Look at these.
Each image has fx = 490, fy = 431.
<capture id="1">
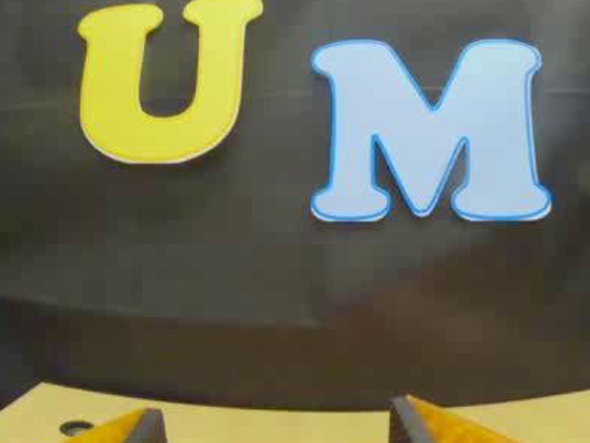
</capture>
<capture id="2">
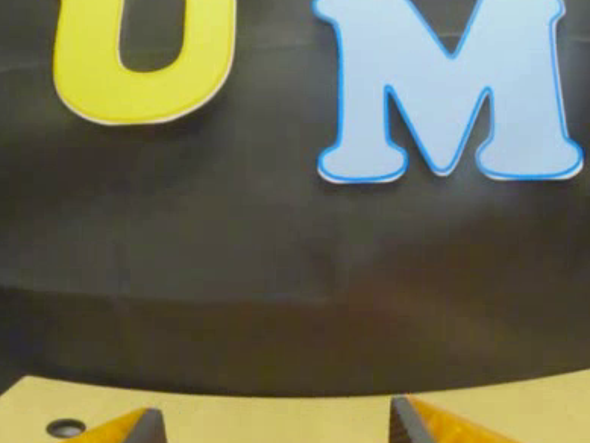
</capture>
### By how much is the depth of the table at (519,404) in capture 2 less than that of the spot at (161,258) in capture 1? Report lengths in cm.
16.9 cm.

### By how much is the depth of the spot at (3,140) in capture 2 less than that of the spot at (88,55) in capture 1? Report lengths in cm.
12.7 cm.

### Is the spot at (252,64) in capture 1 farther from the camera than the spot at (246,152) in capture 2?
Yes.

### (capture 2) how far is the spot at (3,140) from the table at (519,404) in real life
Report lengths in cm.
96.2 cm.

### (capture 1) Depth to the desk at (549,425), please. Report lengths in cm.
64.9 cm.

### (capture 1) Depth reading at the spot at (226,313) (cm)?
80.0 cm.

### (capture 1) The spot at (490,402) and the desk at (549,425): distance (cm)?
14.0 cm.

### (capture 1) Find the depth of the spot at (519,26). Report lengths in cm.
75.0 cm.

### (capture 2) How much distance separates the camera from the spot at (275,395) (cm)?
73.2 cm.

